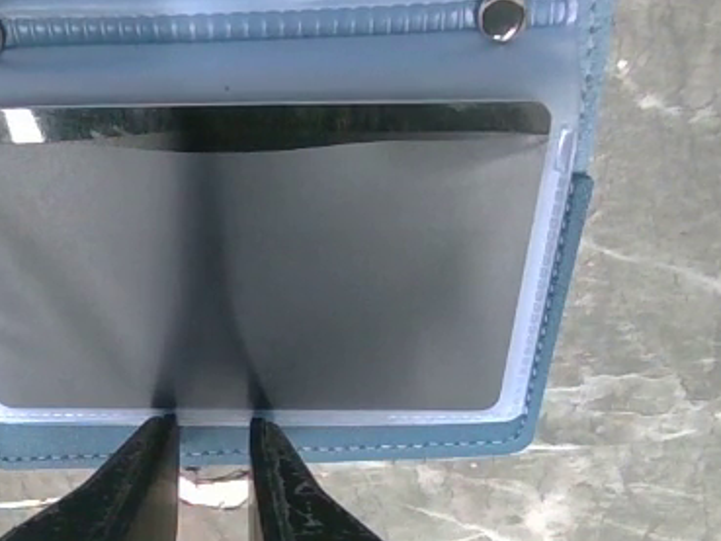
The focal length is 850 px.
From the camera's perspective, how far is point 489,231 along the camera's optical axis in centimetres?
12.6

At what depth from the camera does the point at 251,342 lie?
0.132 meters

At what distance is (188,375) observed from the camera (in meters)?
0.135

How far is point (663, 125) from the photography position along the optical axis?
139 millimetres

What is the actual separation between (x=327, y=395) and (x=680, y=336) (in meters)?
0.066

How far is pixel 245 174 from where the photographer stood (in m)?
0.118

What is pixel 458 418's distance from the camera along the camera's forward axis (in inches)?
5.69

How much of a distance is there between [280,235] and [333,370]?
2.6 cm

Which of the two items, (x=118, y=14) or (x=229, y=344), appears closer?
(x=118, y=14)

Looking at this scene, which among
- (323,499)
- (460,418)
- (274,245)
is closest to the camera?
(323,499)

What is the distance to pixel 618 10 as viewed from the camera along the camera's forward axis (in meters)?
0.130

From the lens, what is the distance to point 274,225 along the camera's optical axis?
0.401 feet

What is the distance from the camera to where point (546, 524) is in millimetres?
178

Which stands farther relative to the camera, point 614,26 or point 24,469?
point 24,469

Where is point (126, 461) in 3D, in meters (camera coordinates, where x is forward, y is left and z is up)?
(0.113, 0.033, -0.027)

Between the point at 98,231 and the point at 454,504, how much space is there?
0.094 metres

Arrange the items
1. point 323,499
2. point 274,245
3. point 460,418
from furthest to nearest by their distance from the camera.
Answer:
1. point 460,418
2. point 274,245
3. point 323,499

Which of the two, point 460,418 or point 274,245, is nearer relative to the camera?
point 274,245

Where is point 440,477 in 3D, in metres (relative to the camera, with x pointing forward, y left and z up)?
(0.168, -0.015, -0.041)

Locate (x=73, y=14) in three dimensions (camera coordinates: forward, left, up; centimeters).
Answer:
(11.1, 3.8, 3.4)

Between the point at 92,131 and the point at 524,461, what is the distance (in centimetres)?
10.5

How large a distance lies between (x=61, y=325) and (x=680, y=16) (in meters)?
0.103

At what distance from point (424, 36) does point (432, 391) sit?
56 millimetres
